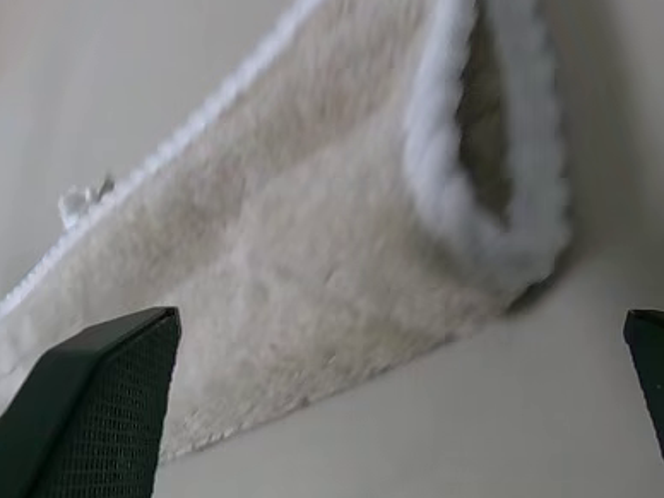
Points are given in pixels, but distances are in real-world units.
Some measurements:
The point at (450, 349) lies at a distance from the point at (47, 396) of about 8.9 cm.
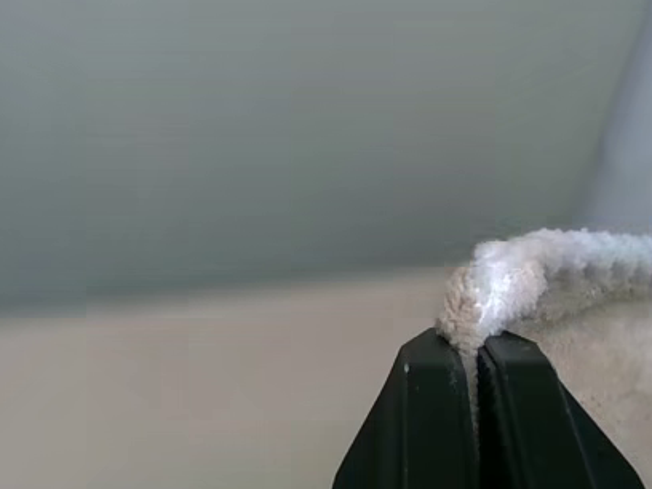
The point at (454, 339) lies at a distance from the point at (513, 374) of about 1.3 cm.
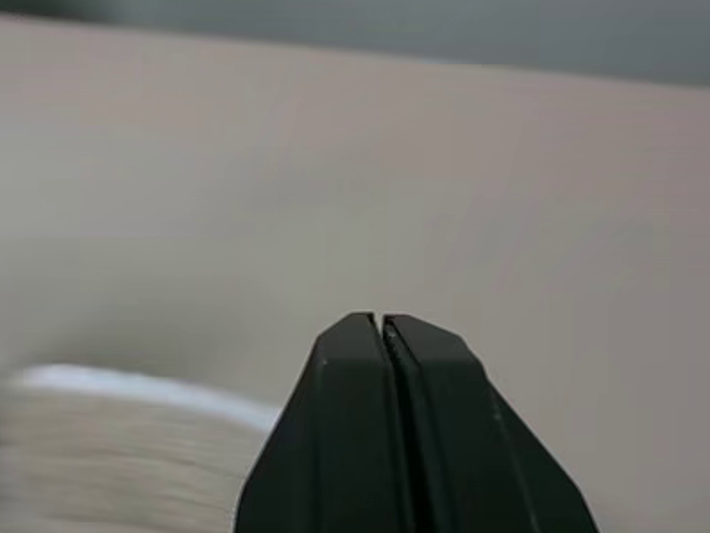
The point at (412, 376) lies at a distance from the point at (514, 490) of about 1.6 cm.
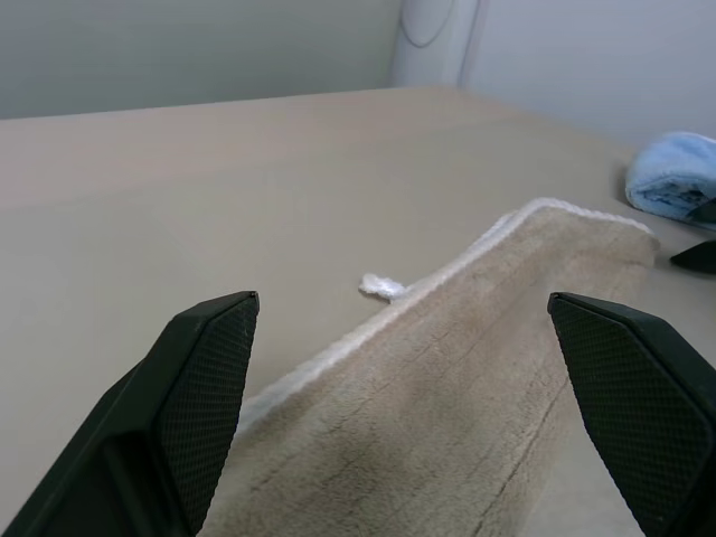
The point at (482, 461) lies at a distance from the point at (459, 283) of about 12.4 cm.
